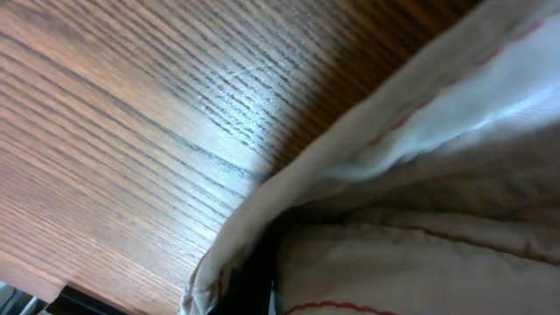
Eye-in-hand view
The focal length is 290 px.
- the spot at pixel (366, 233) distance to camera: 9.2 centimeters
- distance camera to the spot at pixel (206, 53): 8.4 centimeters
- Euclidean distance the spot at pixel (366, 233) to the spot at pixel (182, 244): 9.7 centimeters
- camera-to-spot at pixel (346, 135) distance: 8.6 centimeters
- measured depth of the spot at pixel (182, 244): 14.6 centimeters
